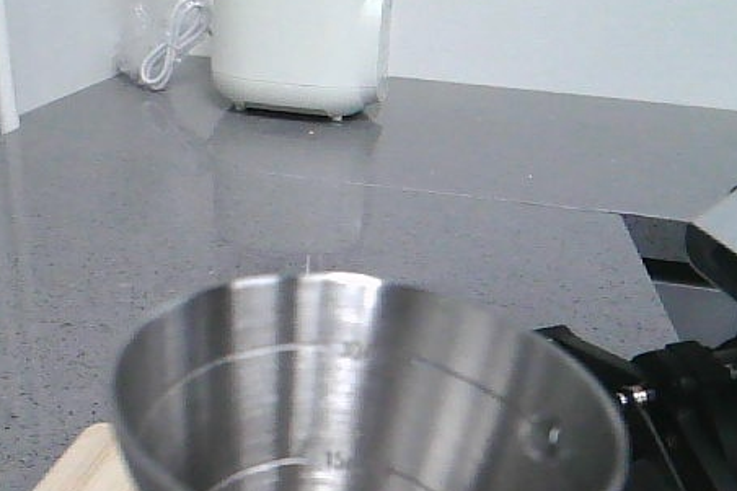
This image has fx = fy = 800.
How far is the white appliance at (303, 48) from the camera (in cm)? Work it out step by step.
Real span ≈ 20.6 cm
Endpoints: (212, 48), (387, 48)
Span in pixels = 387 − 212 = 175 px
Distance = focal length × real span / span in pixels = 800 × 20.6 / 175 = 94.2 cm
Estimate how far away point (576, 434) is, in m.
0.09
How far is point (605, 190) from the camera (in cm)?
79.4
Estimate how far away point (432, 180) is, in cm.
78.4
